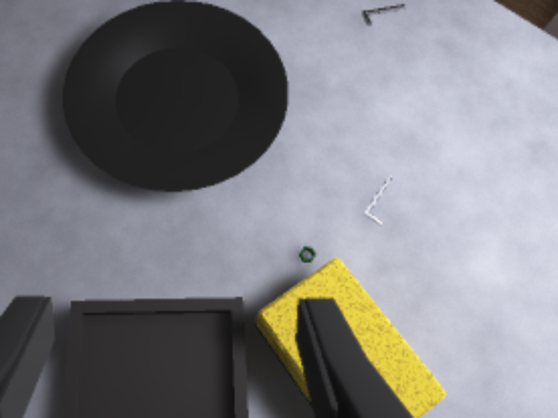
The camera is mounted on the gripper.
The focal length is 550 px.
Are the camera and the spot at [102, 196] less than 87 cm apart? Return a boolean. True
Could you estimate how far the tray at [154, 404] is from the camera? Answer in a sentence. The tray at [154, 404] sits 33.9 cm from the camera.
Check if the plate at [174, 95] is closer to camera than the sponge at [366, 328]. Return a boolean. False
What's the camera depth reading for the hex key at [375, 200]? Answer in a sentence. The hex key at [375, 200] lies at roughly 40.4 cm from the camera.
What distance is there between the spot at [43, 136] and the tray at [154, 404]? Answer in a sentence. distance from the spot at [43, 136] to the tray at [154, 404] is roughly 20.7 cm
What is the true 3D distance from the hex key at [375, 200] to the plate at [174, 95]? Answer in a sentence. The segment joining the hex key at [375, 200] and the plate at [174, 95] has a length of 16.8 cm.
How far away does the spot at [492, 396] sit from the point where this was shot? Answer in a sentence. From where the picture was taken, the spot at [492, 396] is about 37.0 cm away.
